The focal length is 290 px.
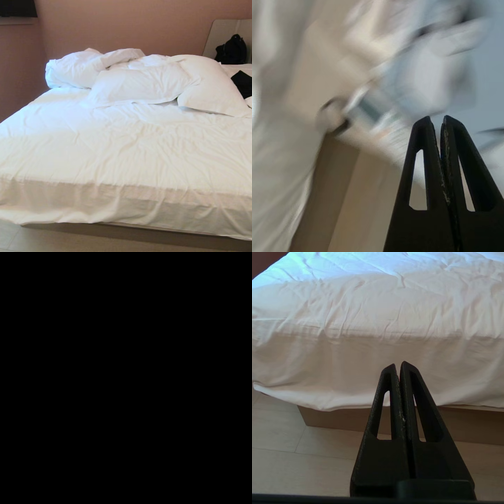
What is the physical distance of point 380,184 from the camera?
1030 millimetres

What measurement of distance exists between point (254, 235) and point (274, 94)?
0.33 metres

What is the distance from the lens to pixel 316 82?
54.6 centimetres

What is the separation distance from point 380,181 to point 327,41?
2.008 ft

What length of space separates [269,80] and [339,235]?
0.72 metres

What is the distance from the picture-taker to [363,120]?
0.47 m

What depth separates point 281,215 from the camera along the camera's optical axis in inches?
28.79

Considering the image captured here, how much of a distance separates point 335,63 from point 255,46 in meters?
0.17

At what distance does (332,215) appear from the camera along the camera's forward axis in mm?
1074

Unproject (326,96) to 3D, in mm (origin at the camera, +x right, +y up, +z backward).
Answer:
(-88, 51, -526)

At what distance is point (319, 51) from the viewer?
548 millimetres

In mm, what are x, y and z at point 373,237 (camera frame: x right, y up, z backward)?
(-16, -397, -1031)

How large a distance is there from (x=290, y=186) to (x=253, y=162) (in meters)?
0.12

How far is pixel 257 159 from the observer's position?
0.63 m

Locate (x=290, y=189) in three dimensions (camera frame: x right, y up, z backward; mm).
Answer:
(-208, -153, -724)

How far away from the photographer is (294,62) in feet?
1.95

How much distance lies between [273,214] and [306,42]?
40.6 cm

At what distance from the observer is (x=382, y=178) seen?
1.03m
